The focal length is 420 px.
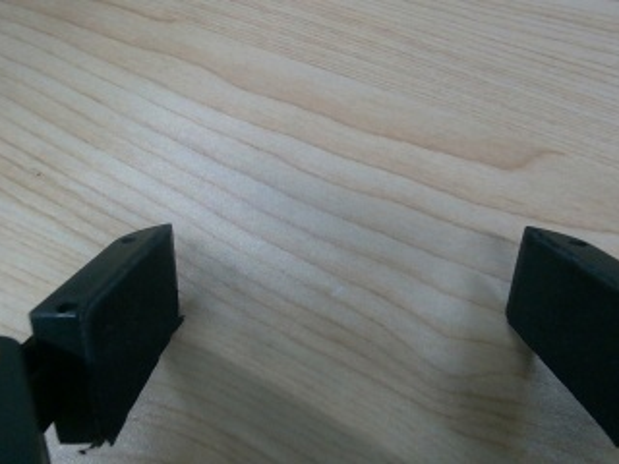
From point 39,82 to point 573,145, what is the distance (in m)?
0.170

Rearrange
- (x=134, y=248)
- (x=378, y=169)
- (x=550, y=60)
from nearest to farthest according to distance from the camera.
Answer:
(x=134, y=248)
(x=378, y=169)
(x=550, y=60)

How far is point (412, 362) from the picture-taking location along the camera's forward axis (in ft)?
0.314

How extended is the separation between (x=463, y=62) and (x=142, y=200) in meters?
0.112

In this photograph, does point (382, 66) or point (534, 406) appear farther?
point (382, 66)

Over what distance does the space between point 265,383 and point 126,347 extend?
0.035 meters

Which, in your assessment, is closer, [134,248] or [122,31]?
[134,248]

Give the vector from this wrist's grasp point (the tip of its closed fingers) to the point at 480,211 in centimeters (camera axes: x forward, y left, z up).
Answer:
(0.2, -4.0, 1.2)

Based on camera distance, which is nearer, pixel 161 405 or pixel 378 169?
pixel 161 405

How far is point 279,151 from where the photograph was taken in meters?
0.124

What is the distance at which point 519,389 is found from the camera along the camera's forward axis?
93mm

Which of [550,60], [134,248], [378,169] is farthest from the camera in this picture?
[550,60]

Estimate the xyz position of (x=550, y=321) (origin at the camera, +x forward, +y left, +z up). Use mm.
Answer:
(78, -44, -17)

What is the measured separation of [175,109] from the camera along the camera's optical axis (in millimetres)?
131

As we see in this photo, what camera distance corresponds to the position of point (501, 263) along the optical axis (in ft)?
0.352

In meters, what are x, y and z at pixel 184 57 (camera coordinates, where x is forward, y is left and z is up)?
(0.142, 0.043, 0.060)

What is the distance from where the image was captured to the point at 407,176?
0.393ft

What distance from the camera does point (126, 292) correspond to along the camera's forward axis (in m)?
0.069

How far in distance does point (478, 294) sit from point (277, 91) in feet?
0.281

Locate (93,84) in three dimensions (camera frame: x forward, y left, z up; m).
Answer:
(0.136, 0.071, 0.049)

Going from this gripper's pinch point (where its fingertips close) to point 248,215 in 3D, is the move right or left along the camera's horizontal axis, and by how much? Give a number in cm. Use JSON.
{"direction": "left", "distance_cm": 2.3}

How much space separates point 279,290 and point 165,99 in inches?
2.94

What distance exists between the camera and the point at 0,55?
5.61 inches

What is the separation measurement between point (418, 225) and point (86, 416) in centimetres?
8.6

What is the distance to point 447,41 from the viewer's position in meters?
0.146

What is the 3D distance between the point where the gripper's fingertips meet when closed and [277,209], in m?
0.020

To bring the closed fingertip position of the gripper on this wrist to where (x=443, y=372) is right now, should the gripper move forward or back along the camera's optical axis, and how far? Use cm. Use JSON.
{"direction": "back", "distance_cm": 1.8}
